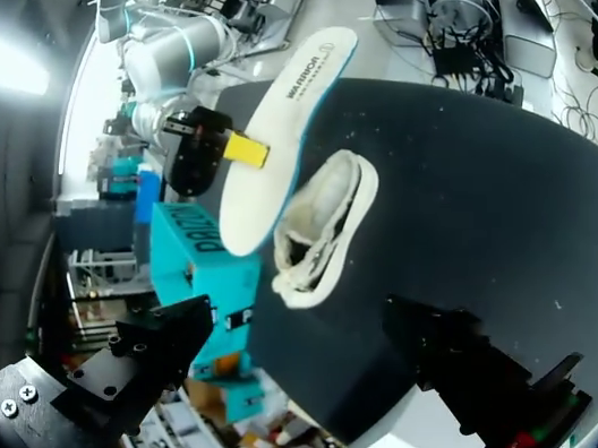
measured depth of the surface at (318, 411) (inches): 16.0
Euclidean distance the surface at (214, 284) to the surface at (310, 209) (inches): 9.6
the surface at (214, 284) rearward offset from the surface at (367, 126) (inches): 4.0
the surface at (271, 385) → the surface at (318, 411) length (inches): 48.2
